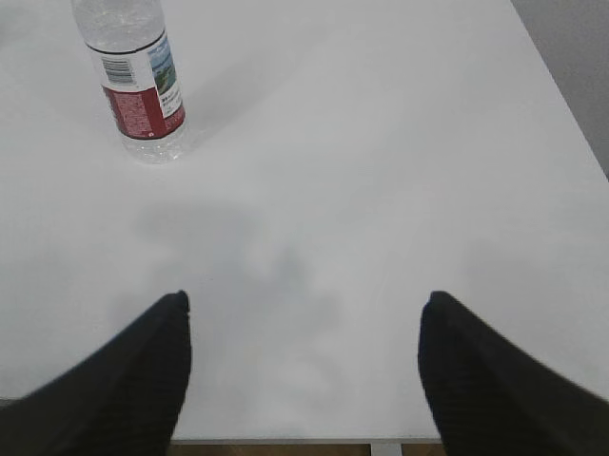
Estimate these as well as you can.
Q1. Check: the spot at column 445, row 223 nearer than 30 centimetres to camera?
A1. no

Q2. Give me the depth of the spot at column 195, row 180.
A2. approx. 43.8 centimetres

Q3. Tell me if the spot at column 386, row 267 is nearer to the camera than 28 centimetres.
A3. no

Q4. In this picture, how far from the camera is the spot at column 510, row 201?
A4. approx. 43.5 centimetres

